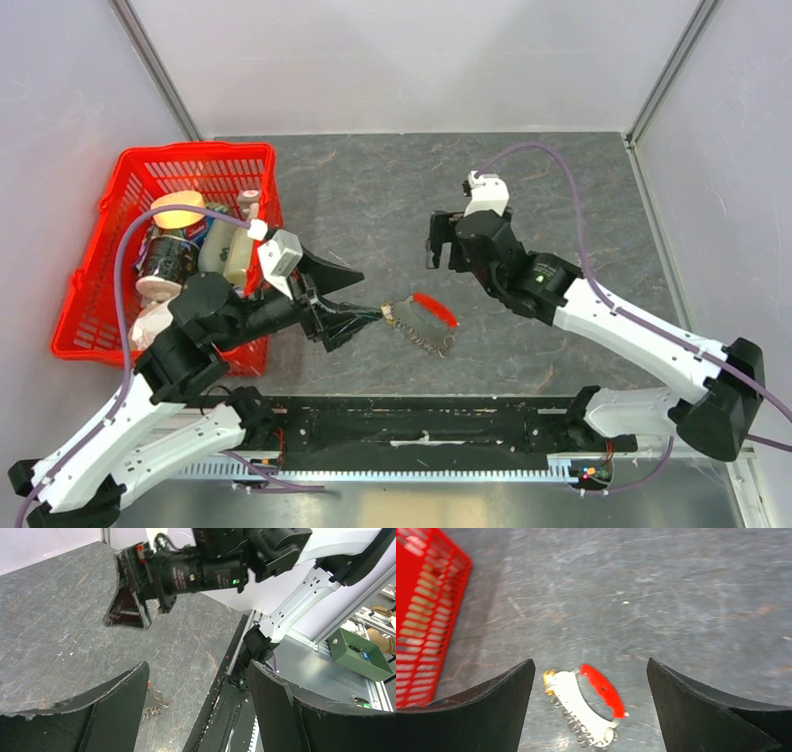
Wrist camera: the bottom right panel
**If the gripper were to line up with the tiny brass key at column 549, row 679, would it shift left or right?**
left

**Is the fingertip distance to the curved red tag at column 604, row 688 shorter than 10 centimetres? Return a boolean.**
false

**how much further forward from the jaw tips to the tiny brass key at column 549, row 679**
4.2 inches

